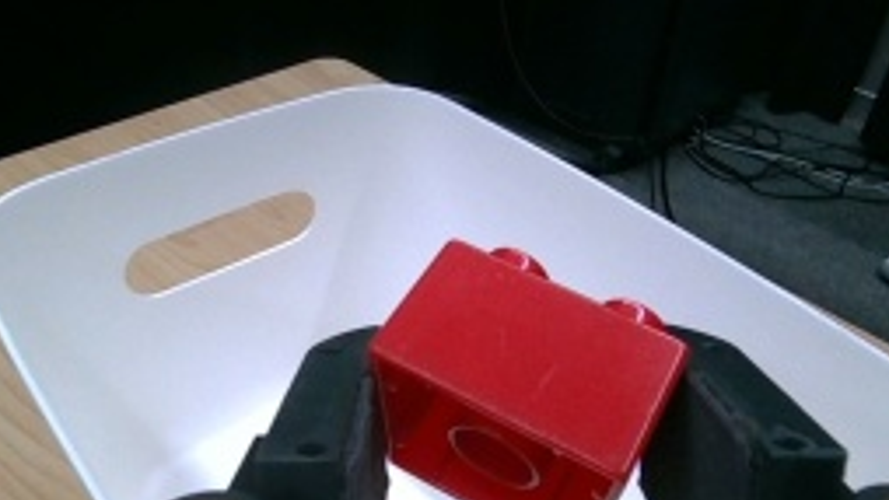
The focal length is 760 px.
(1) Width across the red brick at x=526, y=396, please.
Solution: 3.3 centimeters
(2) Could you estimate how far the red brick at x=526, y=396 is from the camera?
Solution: 8.6 centimeters
